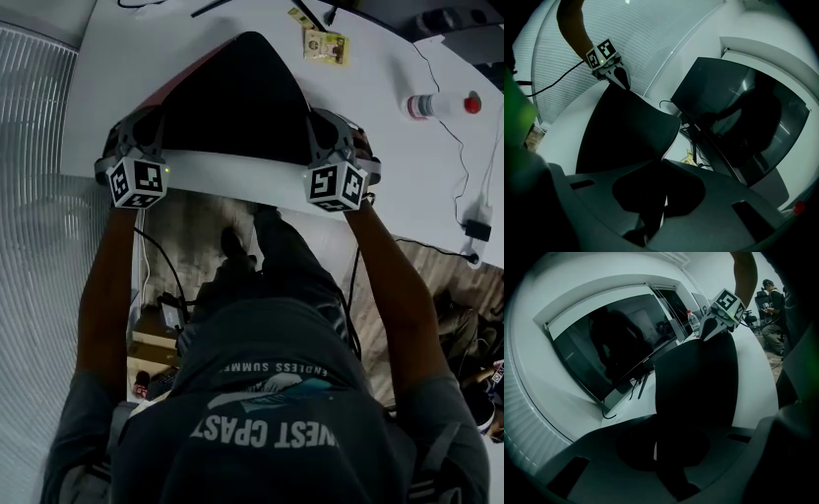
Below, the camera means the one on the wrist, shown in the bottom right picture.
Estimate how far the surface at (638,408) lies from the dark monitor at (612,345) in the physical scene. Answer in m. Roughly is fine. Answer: 0.30m
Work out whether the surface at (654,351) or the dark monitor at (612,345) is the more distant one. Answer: The surface at (654,351)
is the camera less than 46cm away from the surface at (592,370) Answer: Yep
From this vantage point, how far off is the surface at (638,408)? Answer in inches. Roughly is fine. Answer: 11in
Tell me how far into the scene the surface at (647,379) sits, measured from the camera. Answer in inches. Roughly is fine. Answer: 18in
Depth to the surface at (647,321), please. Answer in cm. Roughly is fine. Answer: 36cm
